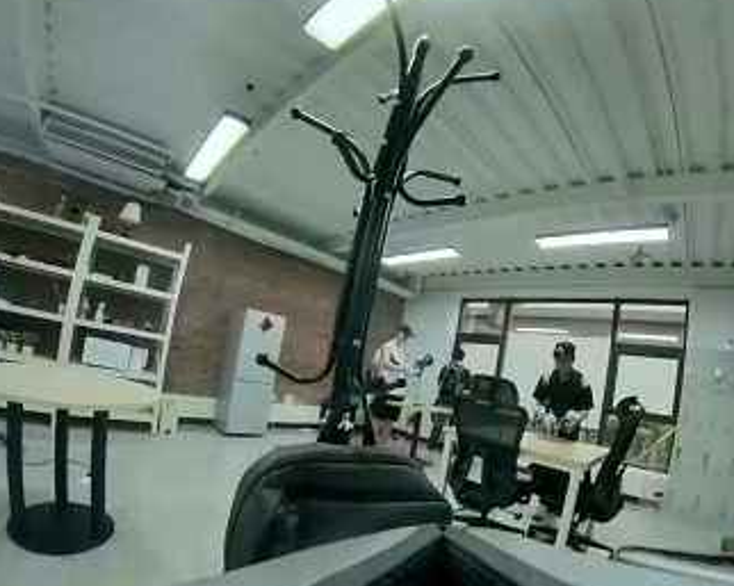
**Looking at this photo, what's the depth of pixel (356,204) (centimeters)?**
400.6 cm.

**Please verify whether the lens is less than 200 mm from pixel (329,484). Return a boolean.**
False

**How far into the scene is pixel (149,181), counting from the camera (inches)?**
139.2 in.

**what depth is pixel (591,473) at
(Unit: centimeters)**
164.3 cm.

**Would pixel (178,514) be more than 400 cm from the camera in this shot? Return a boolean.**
False

